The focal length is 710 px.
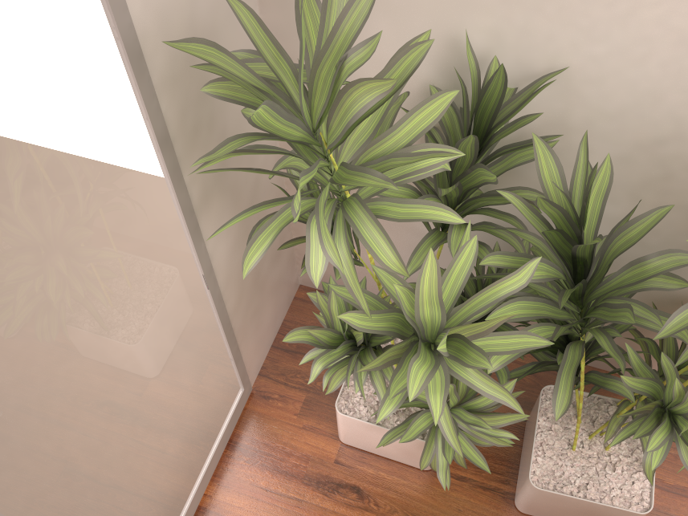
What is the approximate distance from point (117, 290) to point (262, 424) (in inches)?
54.0

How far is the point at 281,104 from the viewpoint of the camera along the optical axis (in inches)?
62.9

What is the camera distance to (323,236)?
1.51m

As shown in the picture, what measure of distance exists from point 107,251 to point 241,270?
94 centimetres

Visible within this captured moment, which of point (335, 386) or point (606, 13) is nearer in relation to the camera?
point (606, 13)

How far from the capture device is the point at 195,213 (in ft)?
7.02

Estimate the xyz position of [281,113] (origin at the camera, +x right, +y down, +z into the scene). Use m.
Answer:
(-0.12, -0.27, 1.36)

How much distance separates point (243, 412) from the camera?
3.03 meters

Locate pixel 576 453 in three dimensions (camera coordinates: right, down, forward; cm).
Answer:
(86, 72, 260)

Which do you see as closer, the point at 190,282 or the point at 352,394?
the point at 190,282

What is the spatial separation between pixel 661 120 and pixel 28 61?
1.63 meters

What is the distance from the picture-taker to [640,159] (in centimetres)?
218

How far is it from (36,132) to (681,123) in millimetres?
1665

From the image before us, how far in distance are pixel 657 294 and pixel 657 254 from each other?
88cm

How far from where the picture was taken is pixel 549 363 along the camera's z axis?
2415 millimetres

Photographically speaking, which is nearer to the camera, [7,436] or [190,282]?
[7,436]

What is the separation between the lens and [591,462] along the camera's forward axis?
2.57 metres

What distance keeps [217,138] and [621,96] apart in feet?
3.79

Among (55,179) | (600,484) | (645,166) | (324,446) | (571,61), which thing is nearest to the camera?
(55,179)

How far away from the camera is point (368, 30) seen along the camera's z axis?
7.07ft

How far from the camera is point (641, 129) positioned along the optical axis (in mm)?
2097

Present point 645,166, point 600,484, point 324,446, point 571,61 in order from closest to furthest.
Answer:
point 571,61 → point 645,166 → point 600,484 → point 324,446

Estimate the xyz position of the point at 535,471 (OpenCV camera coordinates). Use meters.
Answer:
(0.69, 0.77, 2.54)
